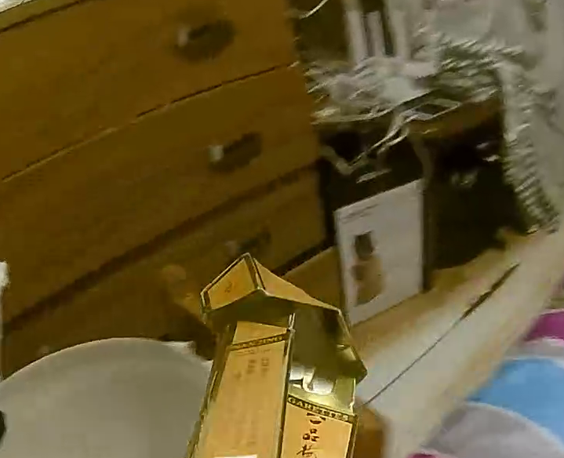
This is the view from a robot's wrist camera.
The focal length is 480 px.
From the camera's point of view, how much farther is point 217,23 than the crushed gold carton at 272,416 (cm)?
59.1 centimeters.

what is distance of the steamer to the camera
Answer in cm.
No steamer in this image.

